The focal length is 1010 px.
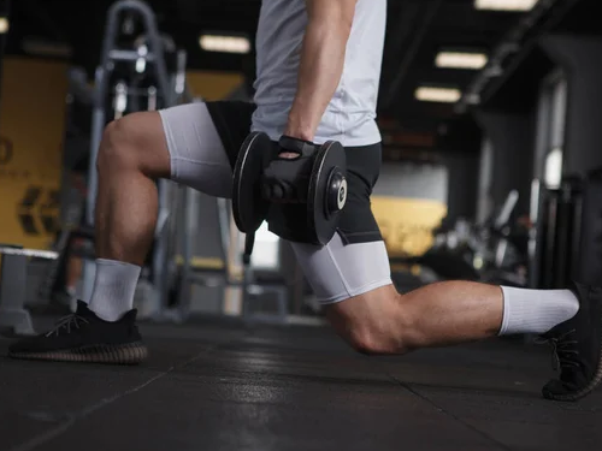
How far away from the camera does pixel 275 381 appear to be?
2249 millimetres

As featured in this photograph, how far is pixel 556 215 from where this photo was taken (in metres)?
6.85

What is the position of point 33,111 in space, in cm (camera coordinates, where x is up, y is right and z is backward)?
(141, -330, -1245)

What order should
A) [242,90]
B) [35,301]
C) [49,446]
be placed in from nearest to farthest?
[49,446]
[35,301]
[242,90]

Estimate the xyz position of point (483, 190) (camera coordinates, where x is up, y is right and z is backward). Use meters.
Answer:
(0.71, 3.69, -20.50)

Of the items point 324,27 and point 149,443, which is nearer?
point 149,443

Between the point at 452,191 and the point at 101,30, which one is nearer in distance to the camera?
the point at 101,30

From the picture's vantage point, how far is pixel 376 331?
2.20 meters

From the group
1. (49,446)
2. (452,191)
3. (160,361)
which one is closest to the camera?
(49,446)

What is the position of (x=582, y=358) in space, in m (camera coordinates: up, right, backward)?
(-0.28, 0.59, -2.11)

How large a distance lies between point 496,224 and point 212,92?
11.8 feet

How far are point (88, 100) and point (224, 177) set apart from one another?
421 cm

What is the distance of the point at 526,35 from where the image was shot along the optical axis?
12311 millimetres

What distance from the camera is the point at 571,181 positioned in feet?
21.9

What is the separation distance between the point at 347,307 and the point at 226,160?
43 centimetres

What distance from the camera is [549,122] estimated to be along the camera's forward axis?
1470 centimetres

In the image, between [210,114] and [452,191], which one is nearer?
[210,114]

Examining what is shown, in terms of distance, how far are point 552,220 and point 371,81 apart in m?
4.87

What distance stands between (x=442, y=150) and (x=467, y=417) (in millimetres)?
20902

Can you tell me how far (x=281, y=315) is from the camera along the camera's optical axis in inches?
288

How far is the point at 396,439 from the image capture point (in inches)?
56.8

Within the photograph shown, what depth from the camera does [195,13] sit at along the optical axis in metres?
12.1

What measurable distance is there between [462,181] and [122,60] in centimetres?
1710
